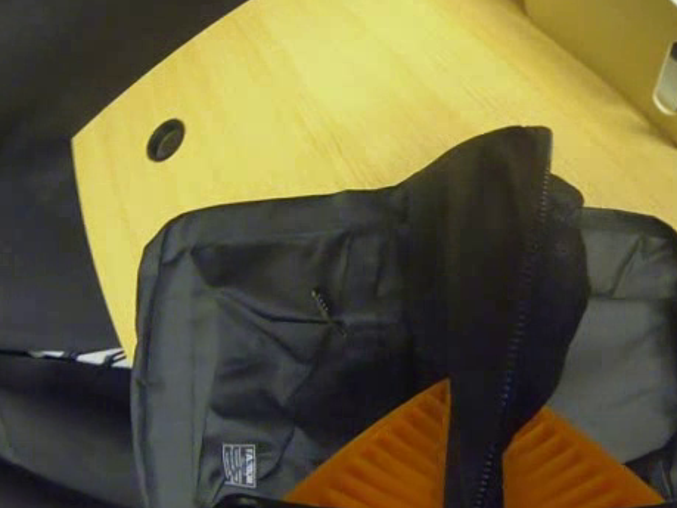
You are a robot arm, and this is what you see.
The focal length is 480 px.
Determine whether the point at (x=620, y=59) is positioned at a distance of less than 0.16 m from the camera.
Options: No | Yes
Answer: No
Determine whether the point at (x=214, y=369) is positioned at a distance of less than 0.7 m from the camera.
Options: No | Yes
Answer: Yes
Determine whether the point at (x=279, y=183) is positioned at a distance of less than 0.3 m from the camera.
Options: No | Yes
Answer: No
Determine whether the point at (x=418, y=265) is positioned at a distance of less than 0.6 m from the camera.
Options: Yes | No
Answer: Yes
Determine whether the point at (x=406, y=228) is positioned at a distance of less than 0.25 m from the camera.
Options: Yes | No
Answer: No
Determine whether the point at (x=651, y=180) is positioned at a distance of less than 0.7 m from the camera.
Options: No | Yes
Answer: Yes
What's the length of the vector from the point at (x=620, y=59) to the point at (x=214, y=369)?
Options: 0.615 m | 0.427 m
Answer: 0.427 m
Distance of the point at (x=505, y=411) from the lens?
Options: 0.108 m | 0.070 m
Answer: 0.108 m
